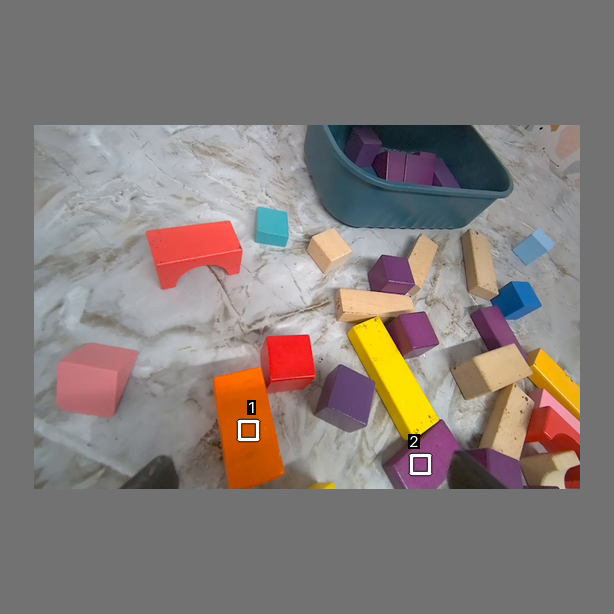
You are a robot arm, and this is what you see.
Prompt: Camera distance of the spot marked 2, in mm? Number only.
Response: 188

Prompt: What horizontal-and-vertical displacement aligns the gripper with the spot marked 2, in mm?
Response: 73 right / 86 down

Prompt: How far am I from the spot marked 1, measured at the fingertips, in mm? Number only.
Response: 68

